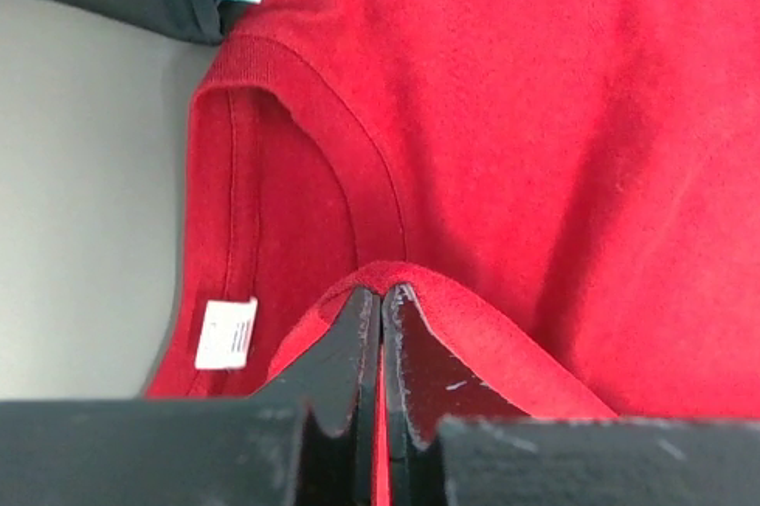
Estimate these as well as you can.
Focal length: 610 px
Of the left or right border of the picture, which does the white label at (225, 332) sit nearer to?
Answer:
left
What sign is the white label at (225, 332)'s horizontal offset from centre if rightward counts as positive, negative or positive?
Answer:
negative
